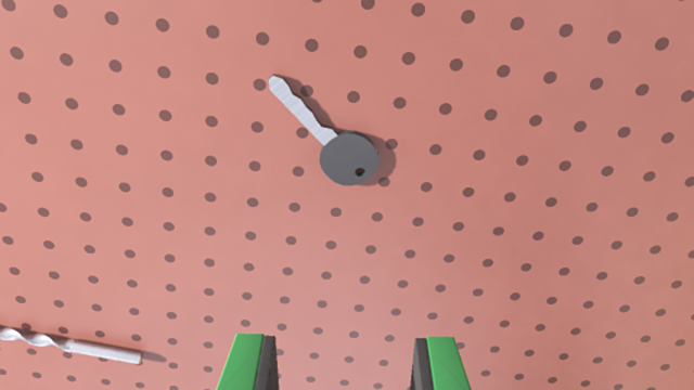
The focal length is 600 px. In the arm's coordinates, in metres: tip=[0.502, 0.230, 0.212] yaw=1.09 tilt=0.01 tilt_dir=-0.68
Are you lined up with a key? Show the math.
Key: pixel (336, 145)
Going straight down, the gripper lands at: (349, 111)
Offset right in the image ≈ -0.004 m
Offset up in the image ≈ -0.012 m
Image right, in the arm's axes = (cos(yaw), sin(yaw)) = (cos(1.09), sin(1.09)) = (0.462, 0.887)
Image up, in the arm's axes = (-sin(yaw), cos(yaw)) = (-0.887, 0.462)
Move = offset right · image right + offset up · image up = -0.004 · (0.462, 0.887) + (-0.012) · (-0.887, 0.462) = (0.009, -0.009) m
Target = tip + move = (0.502, 0.230) + (0.009, -0.009) = (0.511, 0.221) m
Length of the move = √(0.009² + (-0.009)²) = 0.013 m
Lined up (within 0.02 m)? 0.013 < 0.02, so yes
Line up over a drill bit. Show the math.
Drill bit: pixel (75, 346)
Going straight down, the gripper lands at: (349, 111)
Offset right in the image ≈ -0.124 m
Offset up in the image ≈ -0.118 m
Image right, in the arm's axes = (cos(yaw), sin(yaw)) = (cos(1.09), sin(1.09)) = (0.462, 0.887)
Image up, in the arm's axes = (-sin(yaw), cos(yaw)) = (-0.887, 0.462)
Move = offset right · image right + offset up · image up = -0.124 · (0.462, 0.887) + (-0.118) · (-0.887, 0.462) = (0.047, -0.165) m
Target = tip + move = (0.502, 0.230) + (0.047, -0.165) = (0.549, 0.065) m
Length of the move = √(0.047² + (-0.165)²) = 0.172 m
Lined up before moving (within 0.02 m)? 0.172 ≥ 0.02, so no
